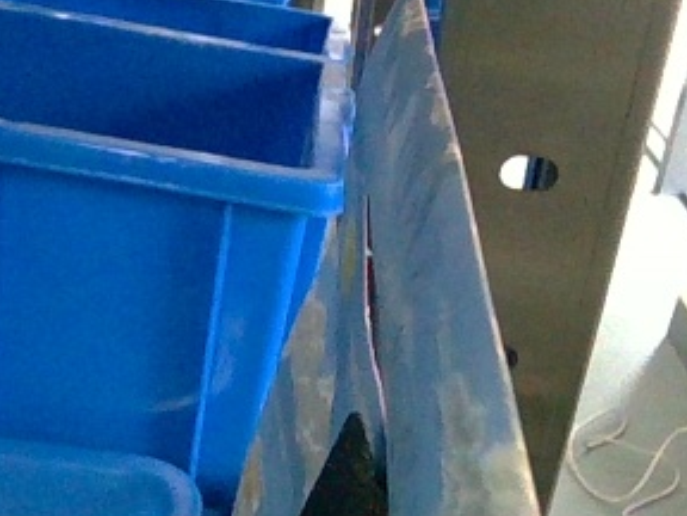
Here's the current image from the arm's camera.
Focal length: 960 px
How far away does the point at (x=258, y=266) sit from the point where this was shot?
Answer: Around 0.400 m.
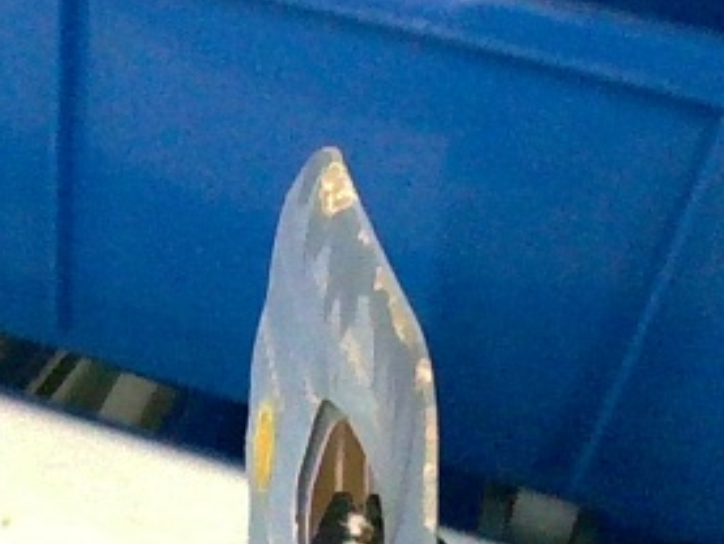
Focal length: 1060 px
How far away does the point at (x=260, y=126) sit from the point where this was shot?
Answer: Around 0.319 m.
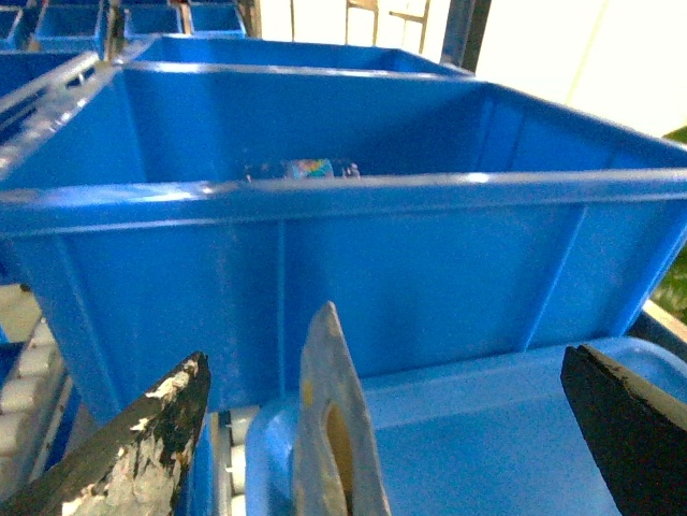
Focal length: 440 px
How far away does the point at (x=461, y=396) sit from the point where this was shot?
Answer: Around 0.321 m.
